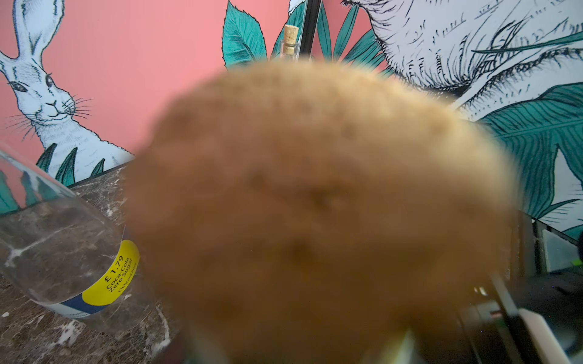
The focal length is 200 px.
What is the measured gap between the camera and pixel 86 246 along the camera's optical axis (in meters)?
0.172

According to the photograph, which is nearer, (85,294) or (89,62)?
(85,294)

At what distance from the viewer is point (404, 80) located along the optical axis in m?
0.571

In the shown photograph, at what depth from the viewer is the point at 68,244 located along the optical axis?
16.1 cm

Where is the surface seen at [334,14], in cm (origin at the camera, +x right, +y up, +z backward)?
(14.6, 46.3, -62.3)

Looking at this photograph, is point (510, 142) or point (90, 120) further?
point (510, 142)

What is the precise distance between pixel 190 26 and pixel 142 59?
12.0 cm

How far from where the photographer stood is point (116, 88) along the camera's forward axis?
15.56 inches

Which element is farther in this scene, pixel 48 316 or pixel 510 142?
pixel 510 142

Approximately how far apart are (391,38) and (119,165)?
2.444ft

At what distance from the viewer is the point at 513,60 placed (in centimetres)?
42.5

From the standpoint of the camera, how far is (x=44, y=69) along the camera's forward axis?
31.5 cm

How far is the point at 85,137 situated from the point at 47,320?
29.1 centimetres

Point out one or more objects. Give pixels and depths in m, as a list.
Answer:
- yellow label (117, 274): 0.198 m

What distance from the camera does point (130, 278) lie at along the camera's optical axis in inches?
8.50

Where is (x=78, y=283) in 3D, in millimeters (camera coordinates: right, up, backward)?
(-176, -85, -173)

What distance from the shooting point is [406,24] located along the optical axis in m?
0.518

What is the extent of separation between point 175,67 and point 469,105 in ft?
2.306
